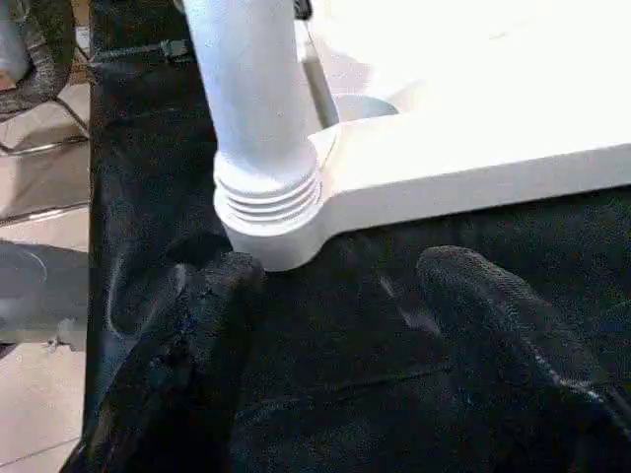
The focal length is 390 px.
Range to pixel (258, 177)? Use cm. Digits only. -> 18
